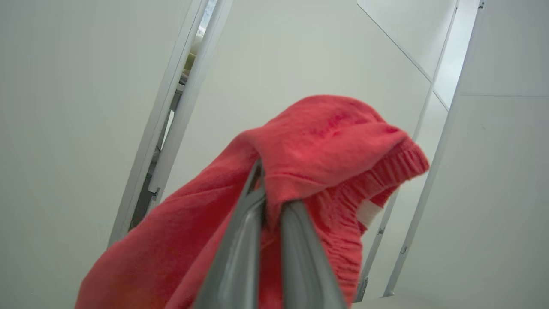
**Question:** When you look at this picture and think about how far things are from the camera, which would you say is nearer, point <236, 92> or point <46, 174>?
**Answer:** point <46, 174>

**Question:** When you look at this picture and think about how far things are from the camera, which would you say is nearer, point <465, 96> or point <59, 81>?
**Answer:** point <59, 81>

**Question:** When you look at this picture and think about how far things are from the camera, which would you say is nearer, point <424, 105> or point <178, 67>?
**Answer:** point <178, 67>

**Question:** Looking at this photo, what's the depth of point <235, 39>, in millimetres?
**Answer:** 514

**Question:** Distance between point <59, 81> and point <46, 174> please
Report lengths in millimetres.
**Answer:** 176

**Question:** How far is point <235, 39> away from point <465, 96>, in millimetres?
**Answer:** 953

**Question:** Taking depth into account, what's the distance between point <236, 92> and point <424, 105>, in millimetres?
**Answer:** 1036

